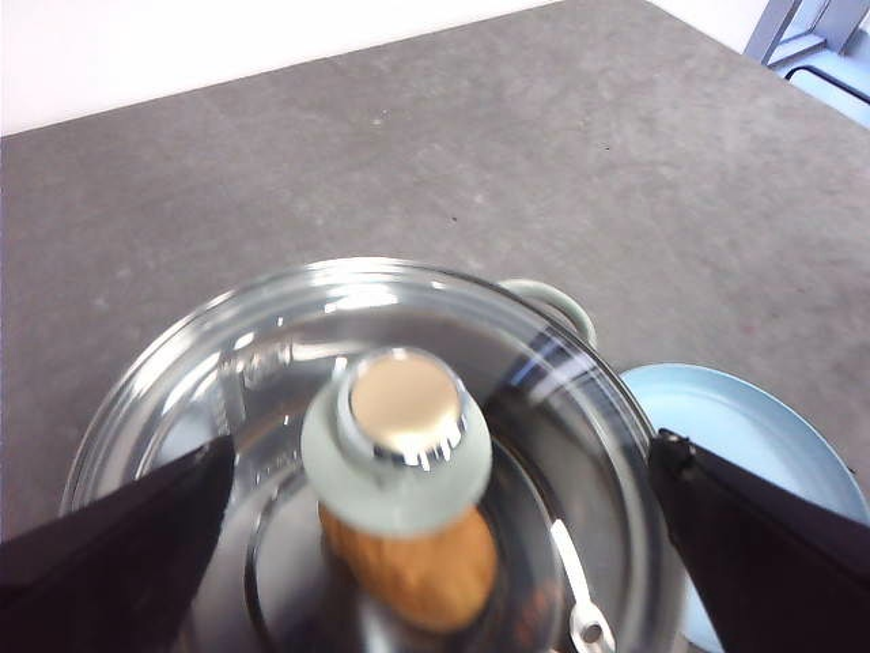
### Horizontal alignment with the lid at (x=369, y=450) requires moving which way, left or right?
left

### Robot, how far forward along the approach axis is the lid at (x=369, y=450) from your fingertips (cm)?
6.7 centimeters

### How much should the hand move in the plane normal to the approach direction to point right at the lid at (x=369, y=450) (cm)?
left 2.6 centimeters; down 4.1 centimeters

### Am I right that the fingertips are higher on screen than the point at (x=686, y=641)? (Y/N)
Y

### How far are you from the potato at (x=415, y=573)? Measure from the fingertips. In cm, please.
16.2 centimeters

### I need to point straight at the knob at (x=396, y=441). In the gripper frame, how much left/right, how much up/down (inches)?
left 0.6 inches; down 1.5 inches

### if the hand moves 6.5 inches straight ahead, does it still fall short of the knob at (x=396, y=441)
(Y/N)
N

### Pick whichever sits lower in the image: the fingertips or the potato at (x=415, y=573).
the potato at (x=415, y=573)

